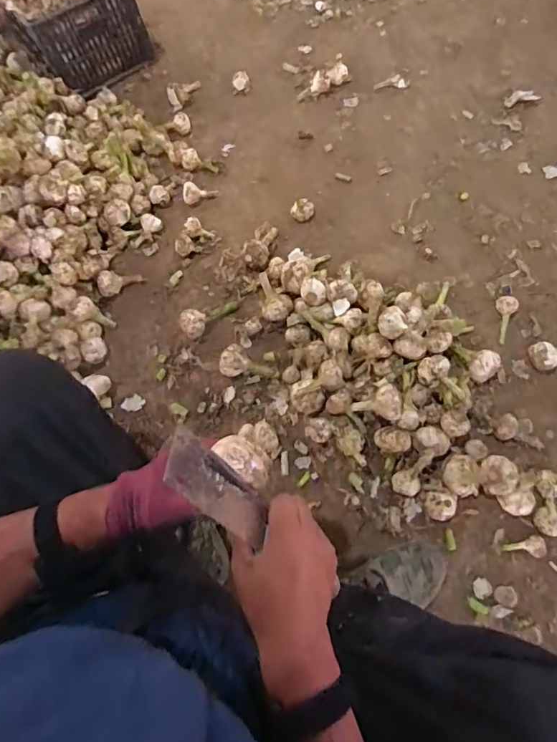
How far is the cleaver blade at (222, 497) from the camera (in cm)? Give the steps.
Endpoints: (167, 447), (265, 531)
Actual span ≈ 10.8 cm
Span in the image = √((265 − 167)² + (531 − 447)²) = 129 px
Focal length ≈ 460 px
Depth = focal length × actual span / span in the image = 460 × 10.8 / 129 = 38.5 cm
